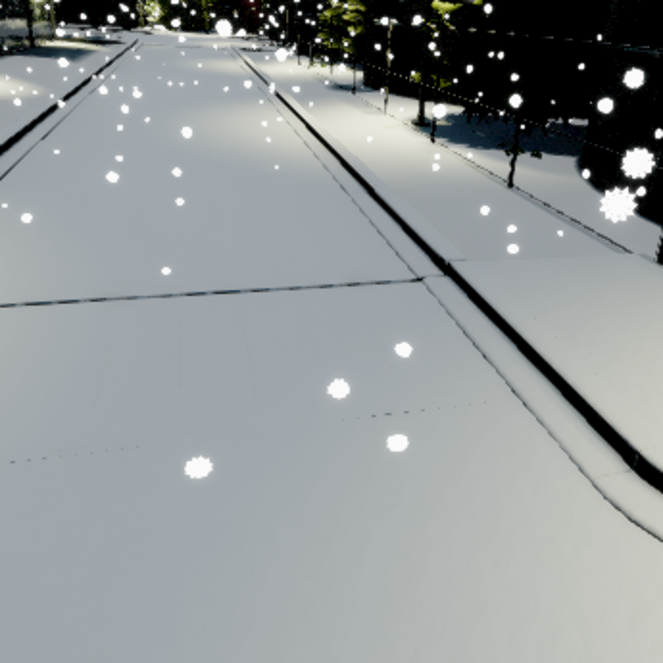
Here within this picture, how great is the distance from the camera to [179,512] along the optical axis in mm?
4653

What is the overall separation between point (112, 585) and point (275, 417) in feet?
6.44

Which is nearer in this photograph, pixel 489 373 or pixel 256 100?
pixel 489 373

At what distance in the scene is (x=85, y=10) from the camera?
68.4 meters

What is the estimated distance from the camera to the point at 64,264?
8890 millimetres

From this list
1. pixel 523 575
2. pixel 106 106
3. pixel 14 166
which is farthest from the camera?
pixel 106 106

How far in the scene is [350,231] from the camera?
10.5 m

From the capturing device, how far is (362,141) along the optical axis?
58.7ft

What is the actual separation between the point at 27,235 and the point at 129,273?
2379 millimetres

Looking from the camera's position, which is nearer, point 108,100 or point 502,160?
point 502,160

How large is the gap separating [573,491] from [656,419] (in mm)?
1132

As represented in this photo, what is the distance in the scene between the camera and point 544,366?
20.2 feet

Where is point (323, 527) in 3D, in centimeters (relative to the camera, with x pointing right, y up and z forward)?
(-3, -140, 449)

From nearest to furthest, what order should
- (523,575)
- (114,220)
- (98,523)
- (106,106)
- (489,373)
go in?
(523,575) → (98,523) → (489,373) → (114,220) → (106,106)

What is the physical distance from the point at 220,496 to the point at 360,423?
4.66 ft

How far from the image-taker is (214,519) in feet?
15.0

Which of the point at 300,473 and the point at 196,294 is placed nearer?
the point at 300,473

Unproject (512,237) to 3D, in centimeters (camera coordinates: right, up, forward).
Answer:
(316, 164, 1030)

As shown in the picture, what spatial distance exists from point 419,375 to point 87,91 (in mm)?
22418

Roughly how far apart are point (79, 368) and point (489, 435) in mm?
4055

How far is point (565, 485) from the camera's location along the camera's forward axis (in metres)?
4.83

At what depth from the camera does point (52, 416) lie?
5.73 metres

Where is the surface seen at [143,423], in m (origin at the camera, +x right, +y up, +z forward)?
(-1.60, -0.79, 5.63)
